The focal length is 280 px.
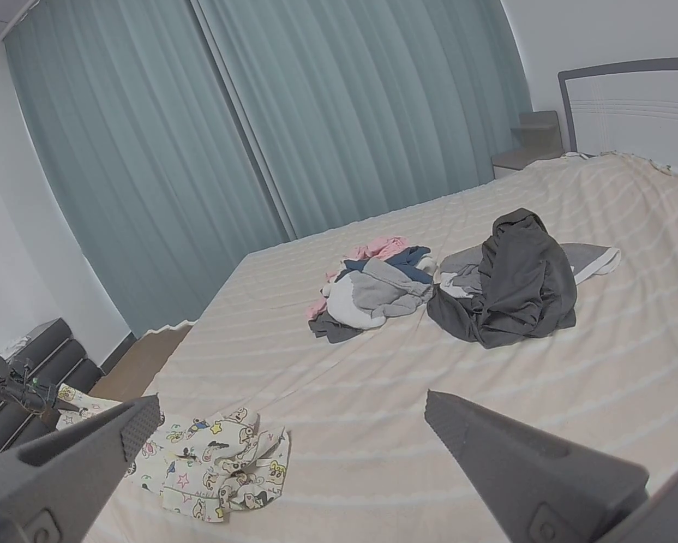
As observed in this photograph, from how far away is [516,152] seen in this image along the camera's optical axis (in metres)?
1.624

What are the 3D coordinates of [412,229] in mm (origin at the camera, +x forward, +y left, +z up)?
(1166, -305, 170)

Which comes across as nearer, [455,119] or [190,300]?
[455,119]

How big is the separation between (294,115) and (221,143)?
1.532ft

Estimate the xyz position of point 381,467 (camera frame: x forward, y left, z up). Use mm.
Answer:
(390, -74, -298)

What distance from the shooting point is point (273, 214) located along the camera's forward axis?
5.517 ft

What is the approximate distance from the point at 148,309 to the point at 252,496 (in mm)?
2096

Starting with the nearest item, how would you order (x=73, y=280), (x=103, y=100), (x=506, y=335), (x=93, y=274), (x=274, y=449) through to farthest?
(x=274, y=449)
(x=506, y=335)
(x=103, y=100)
(x=73, y=280)
(x=93, y=274)

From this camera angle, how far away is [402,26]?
1.258m

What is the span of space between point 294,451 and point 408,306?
424 millimetres

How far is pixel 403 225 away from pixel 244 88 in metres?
1.144

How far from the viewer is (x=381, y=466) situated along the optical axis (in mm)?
392

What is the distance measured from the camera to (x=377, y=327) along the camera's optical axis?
693mm

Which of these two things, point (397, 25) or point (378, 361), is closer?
point (378, 361)

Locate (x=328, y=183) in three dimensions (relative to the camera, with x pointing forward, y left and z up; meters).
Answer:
(1.627, 0.055, 0.519)

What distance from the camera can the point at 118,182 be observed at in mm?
1493

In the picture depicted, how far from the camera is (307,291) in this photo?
3.228ft

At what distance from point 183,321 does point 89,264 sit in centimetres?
90.4

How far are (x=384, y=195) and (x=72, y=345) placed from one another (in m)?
2.368

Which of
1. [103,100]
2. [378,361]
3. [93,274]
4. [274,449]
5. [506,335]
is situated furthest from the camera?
[93,274]

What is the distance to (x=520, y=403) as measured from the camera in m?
0.407

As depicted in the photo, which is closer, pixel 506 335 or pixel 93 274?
pixel 506 335

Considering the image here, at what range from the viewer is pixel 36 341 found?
1.150m
